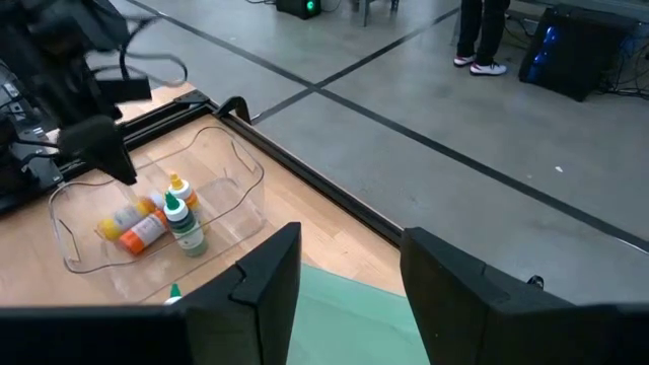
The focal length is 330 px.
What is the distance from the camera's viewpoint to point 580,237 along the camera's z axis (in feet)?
5.025

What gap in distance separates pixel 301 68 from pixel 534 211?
1.958 metres

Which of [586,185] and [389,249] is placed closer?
[389,249]

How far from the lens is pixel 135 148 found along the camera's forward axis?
0.663 m

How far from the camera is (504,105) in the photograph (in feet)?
7.539

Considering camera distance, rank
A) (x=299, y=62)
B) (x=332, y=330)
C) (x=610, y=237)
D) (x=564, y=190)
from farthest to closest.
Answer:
1. (x=299, y=62)
2. (x=564, y=190)
3. (x=610, y=237)
4. (x=332, y=330)

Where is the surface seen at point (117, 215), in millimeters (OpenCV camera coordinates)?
(-314, 54, 499)

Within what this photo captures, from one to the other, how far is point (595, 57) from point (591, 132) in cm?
50.9

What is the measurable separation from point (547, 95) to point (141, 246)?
2.776m

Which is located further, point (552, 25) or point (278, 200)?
point (552, 25)

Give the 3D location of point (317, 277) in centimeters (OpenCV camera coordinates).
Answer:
(-0.6, 12.0, 40.8)

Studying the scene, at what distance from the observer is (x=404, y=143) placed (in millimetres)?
2031

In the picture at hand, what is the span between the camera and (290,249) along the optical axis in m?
0.085

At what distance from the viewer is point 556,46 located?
2.257 m

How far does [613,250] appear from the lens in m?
1.476

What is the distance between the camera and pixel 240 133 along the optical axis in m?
0.689

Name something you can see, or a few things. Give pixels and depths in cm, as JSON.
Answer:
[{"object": "green-capped bottle", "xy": [187, 227], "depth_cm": 44.2}]

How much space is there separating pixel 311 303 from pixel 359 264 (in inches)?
3.55
